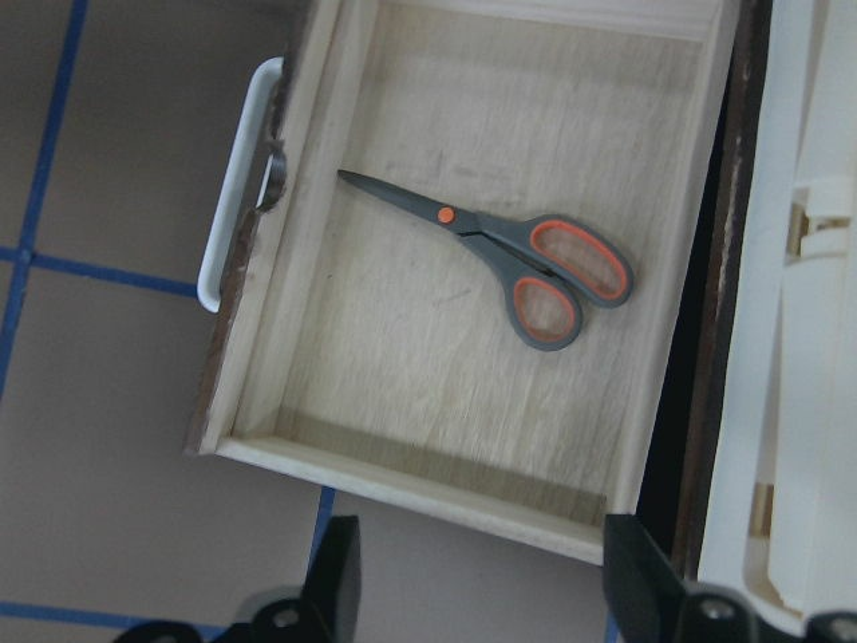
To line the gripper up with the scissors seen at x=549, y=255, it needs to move 5.8cm right.
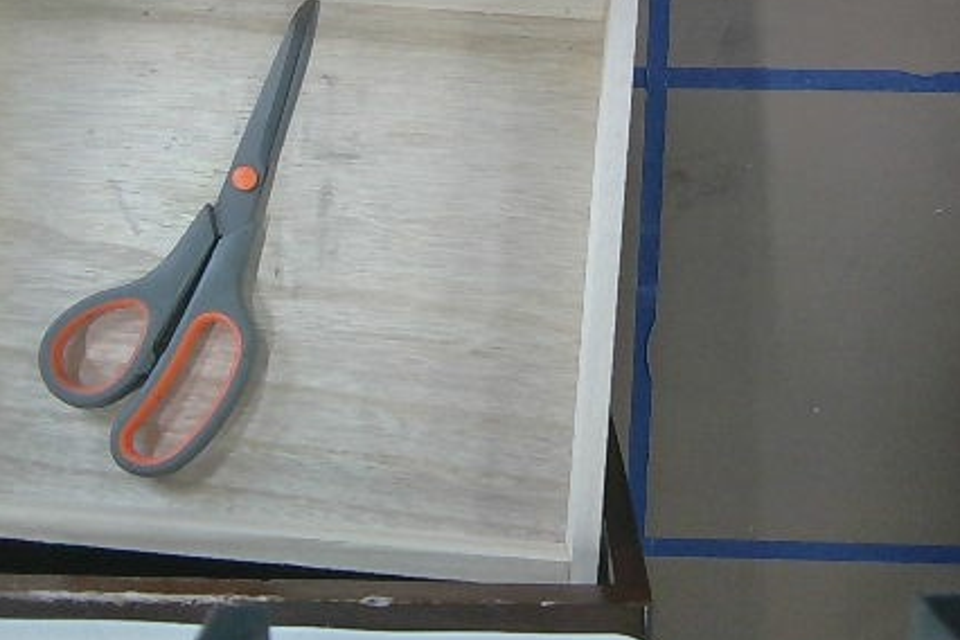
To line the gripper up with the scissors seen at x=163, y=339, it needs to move 14.7cm left.
